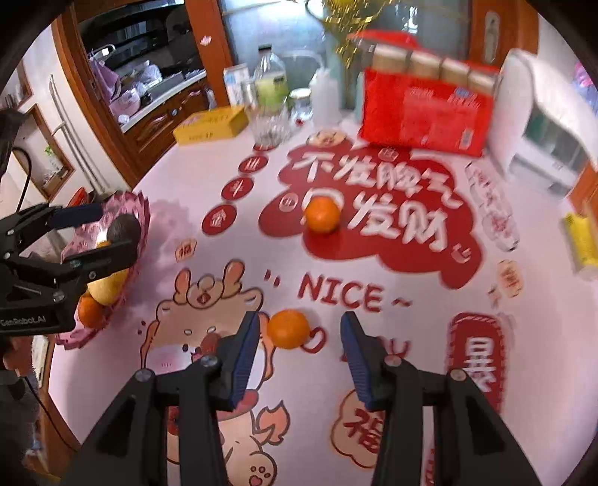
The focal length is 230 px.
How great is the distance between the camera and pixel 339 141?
15.65 inches

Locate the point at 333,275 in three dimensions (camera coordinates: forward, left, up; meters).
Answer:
(0.254, -0.037, -0.020)

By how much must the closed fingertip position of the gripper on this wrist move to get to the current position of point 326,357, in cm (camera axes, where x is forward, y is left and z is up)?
(7.9, -2.5, -6.2)

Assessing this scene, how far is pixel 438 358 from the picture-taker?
0.188 metres

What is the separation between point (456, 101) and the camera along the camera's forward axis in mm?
260

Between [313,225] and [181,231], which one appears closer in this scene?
[313,225]

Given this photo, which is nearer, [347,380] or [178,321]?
[347,380]

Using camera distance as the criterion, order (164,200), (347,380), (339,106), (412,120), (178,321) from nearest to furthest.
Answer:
(347,380) → (178,321) → (412,120) → (164,200) → (339,106)

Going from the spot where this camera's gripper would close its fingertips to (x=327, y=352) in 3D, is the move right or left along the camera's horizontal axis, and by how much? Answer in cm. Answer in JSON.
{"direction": "right", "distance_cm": 2.6}

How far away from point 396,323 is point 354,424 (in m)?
0.111

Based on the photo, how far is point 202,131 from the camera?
0.447m

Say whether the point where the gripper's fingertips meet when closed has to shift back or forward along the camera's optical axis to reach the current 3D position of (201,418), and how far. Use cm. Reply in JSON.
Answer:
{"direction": "back", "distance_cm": 7.9}

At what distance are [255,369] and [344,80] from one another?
61.7cm

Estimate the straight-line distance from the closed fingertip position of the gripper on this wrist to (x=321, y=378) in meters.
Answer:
0.106

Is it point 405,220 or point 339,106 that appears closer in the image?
point 405,220

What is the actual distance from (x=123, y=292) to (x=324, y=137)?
16.76 inches

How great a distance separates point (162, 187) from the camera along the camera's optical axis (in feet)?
1.302

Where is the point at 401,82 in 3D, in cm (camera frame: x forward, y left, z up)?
(26.1, -16.4, 28.2)

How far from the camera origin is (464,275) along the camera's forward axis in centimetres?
23.0

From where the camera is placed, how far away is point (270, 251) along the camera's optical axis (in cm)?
27.9

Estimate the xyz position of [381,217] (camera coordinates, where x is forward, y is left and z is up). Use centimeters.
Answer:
(28.9, -10.9, 5.4)

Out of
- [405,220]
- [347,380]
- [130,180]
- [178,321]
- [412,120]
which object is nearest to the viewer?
[347,380]

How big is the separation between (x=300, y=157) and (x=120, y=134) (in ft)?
3.502

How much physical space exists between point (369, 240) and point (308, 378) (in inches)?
6.84

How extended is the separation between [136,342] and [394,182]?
0.439 metres

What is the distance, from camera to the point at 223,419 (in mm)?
181

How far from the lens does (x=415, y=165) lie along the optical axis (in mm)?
344
